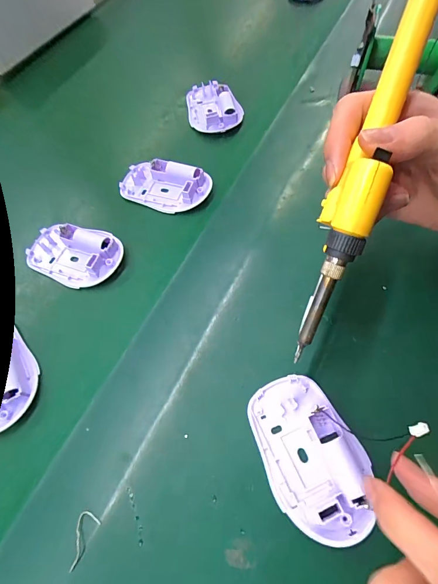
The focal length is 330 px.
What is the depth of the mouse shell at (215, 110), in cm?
39.2
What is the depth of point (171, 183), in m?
0.323
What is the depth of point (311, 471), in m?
0.203
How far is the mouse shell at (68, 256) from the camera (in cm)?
30.2
